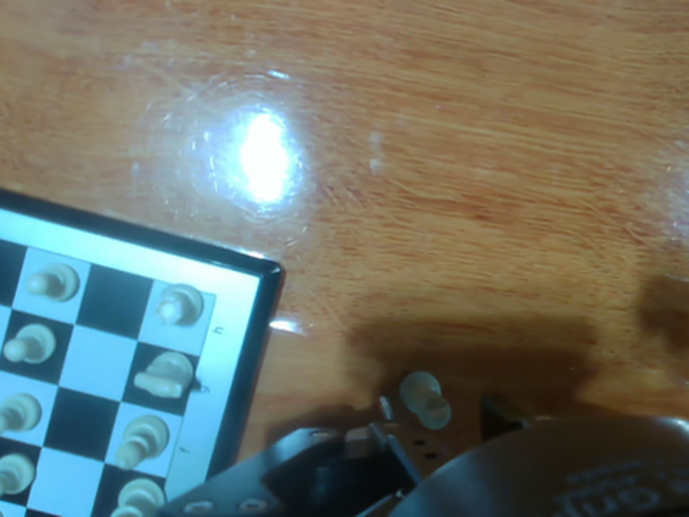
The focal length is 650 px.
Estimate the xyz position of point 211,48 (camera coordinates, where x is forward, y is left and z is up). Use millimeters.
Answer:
(246, 50, 80)

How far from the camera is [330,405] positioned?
0.250m

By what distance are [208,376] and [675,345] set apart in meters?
0.181

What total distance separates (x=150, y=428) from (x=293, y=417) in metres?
0.053

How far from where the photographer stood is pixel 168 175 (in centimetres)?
24.5

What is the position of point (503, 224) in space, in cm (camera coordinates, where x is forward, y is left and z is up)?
(25.3, -6.2, 1.3)

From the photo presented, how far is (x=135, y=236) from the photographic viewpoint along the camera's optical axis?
0.761 feet

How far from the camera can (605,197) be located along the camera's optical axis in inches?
10.05

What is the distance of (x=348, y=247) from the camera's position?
0.820 feet

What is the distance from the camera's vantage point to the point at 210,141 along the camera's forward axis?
246 mm

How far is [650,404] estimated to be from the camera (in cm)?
25.8

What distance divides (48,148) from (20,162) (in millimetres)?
11

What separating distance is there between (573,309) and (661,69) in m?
0.099

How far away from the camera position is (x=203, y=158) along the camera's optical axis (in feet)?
0.807

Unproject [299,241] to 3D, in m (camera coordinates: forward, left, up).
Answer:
(0.249, 0.017, 0.006)

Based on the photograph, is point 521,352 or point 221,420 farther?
point 521,352

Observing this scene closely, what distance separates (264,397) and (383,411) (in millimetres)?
46

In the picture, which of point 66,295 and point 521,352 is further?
point 521,352

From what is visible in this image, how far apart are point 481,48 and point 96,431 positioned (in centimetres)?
20.2

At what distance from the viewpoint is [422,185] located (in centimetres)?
25.1
